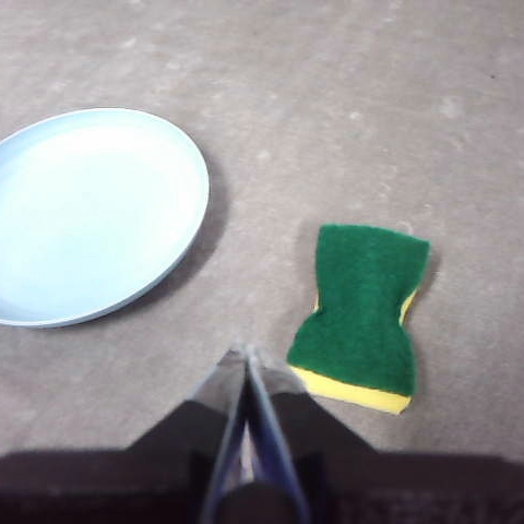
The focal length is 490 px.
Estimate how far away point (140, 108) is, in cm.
44.5
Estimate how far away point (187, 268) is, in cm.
34.3
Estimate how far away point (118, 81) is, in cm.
47.1
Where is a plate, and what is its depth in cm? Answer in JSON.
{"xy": [62, 224], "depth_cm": 36.9}
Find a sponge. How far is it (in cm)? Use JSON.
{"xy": [349, 354], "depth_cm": 26.0}
